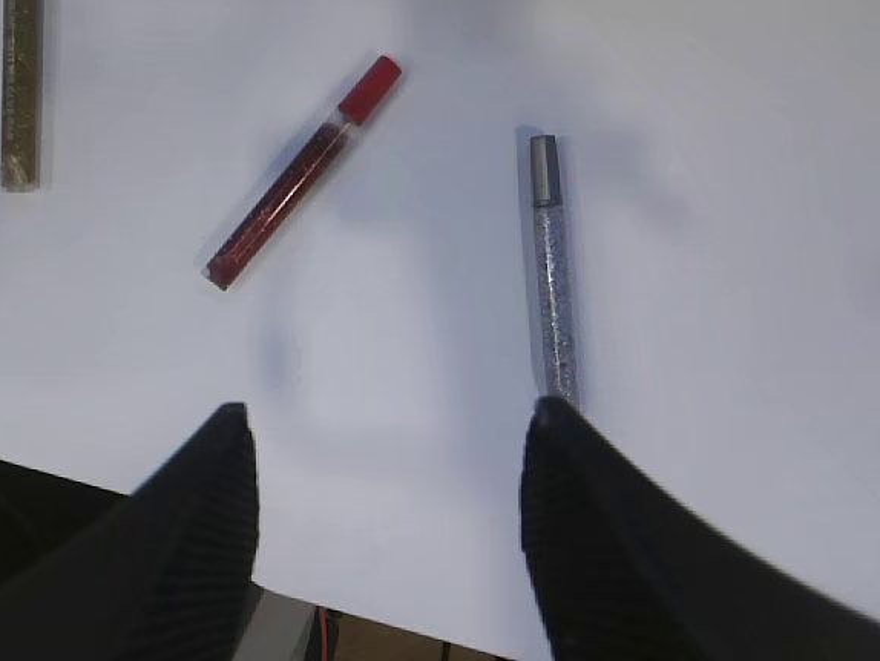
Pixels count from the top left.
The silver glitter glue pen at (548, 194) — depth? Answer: 0.343 m.
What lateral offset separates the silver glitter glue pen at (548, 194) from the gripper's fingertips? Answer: 0.078 m to the right.
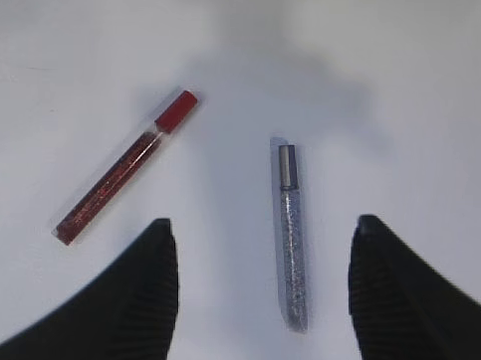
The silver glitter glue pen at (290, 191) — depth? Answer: 0.348 m.
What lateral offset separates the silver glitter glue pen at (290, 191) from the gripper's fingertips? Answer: 0.023 m to the right.
